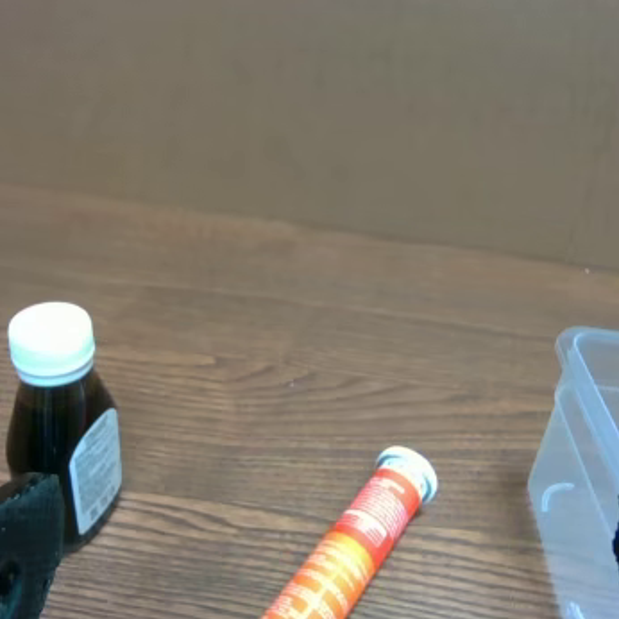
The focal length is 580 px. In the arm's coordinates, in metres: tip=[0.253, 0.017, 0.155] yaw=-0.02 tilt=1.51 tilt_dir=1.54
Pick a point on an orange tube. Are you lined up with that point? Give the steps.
Orange tube: at (322, 593)
Where the gripper would land if it went straight down: below the image
Gap right in the image ≈ 0.015 m
Gap up in the image ≈ 0.074 m
Image right, in the arm's axes = (cos(yaw), sin(yaw)) = (cos(-0.02), sin(-0.02)) = (1.000, -0.020)
Image up, in the arm's axes = (-sin(yaw), cos(yaw)) = (0.020, 1.000)
Move = gap right · image right + gap up · image up = 0.015 · (1.000, -0.020) + 0.074 · (0.020, 1.000) = (0.016, 0.074) m
Target = tip + move = (0.253, 0.017) + (0.016, 0.074) = (0.269, 0.091) m
Length of the move = √(0.016² + 0.074²) = 0.076 m
Lined up (within 0.02 m)? 0.076 ≥ 0.02, so no
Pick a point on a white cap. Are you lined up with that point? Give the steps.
White cap: at (52, 328)
Where the gripper would land if it went straight down: below the image
Gap right in the image ≈ -0.099 m
Gap up in the image ≈ 0.117 m
Image right, in the arm's axes = (cos(yaw), sin(yaw)) = (cos(-0.02), sin(-0.02)) = (1.000, -0.020)
Image up, in the arm's axes = (-sin(yaw), cos(yaw)) = (0.020, 1.000)
Move = gap right · image right + gap up · image up = -0.099 · (1.000, -0.020) + 0.117 · (0.020, 1.000) = (-0.097, 0.119) m
Target = tip + move = (0.253, 0.017) + (-0.097, 0.119) = (0.156, 0.136) m
Length of the move = √((-0.097)² + 0.119²) = 0.154 m
Lined up (within 0.02 m)? 0.154 ≥ 0.02, so no
